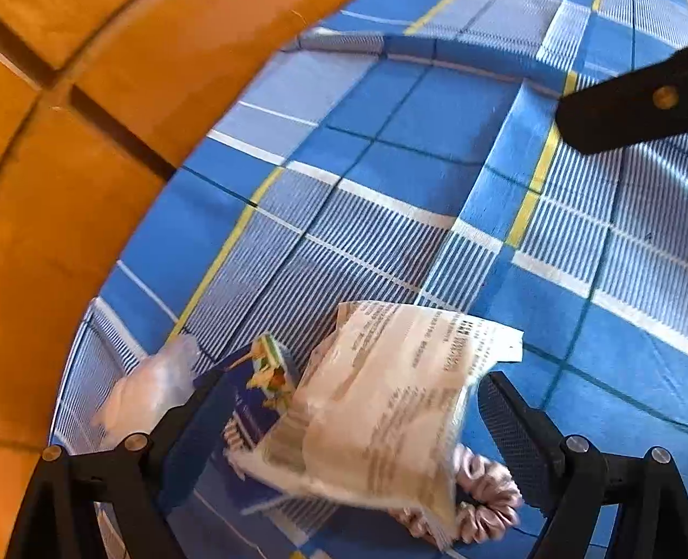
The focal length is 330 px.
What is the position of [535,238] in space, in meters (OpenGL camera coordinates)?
(0.092, 0.020, -0.141)

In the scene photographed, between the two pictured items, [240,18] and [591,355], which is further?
[240,18]

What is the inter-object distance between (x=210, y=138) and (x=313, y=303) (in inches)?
6.94

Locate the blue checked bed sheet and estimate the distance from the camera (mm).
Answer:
(467, 182), 164 mm

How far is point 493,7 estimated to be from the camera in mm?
220

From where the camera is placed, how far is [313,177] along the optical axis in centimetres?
20.4

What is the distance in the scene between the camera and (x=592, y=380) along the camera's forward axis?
107 millimetres

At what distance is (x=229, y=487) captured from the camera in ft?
0.392

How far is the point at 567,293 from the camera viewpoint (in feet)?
0.413

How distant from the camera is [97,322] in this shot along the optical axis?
0.216 metres

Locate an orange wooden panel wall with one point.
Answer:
(61, 118)

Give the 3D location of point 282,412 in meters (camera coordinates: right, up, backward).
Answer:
(-0.025, -0.054, -0.127)

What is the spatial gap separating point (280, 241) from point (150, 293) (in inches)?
4.27

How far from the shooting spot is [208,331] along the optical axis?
0.620 ft

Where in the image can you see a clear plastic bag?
(152, 389)

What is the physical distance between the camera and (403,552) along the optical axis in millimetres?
105

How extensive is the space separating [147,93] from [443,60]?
255 mm

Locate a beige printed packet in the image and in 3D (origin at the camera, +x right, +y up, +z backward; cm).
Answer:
(380, 416), at (1.1, -4.4, -10.0)

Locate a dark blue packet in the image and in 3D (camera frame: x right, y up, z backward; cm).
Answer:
[250, 393], at (-4.0, -4.9, -13.4)

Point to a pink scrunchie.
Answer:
(483,497)

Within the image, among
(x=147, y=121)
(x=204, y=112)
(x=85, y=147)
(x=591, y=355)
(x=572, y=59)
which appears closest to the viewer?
(x=591, y=355)

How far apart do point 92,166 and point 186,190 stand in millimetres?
107

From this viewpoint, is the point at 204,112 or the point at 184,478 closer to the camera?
the point at 184,478
